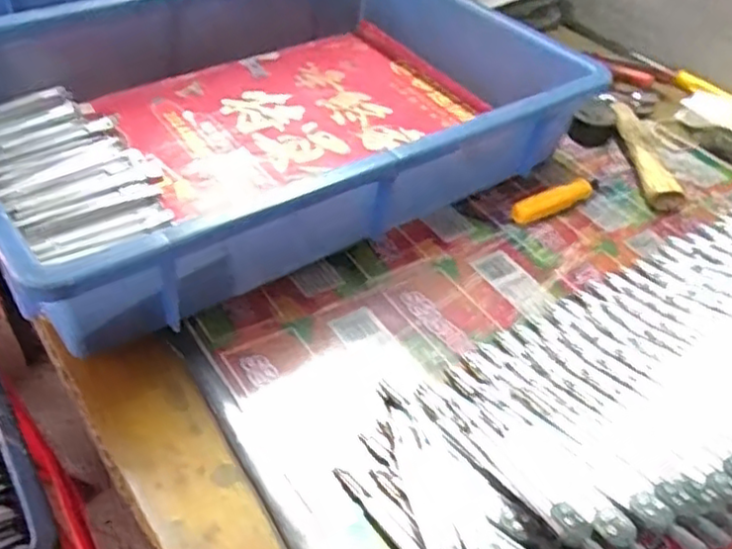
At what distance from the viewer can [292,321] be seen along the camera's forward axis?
40.6 cm

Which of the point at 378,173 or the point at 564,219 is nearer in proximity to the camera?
the point at 378,173

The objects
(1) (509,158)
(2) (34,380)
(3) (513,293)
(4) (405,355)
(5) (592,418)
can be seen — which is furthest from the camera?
(2) (34,380)

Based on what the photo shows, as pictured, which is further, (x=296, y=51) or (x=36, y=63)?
(x=296, y=51)

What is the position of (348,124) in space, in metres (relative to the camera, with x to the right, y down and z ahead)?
(-0.015, -0.122, 0.564)

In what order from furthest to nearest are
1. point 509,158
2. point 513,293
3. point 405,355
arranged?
point 509,158
point 513,293
point 405,355

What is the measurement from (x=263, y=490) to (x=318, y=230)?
0.16 m

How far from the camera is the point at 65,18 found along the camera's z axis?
50.5 cm

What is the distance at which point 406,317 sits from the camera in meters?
0.42

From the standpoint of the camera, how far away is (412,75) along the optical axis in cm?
63.8

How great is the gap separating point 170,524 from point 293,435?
76 millimetres

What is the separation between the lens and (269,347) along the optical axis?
0.39 metres

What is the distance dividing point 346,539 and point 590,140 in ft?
1.36

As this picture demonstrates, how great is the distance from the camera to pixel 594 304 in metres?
0.44

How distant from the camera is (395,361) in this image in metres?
0.39

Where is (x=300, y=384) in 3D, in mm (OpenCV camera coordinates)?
(-37, 61, 370)

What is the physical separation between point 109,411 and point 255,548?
0.11 metres

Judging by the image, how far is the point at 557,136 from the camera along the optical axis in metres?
0.53

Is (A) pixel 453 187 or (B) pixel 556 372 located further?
(A) pixel 453 187

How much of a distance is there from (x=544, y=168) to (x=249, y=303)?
276 millimetres

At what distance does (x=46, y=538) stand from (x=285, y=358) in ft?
0.59

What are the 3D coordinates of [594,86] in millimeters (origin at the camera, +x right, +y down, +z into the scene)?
(162, -133, 505)

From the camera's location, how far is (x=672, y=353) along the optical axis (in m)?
0.39
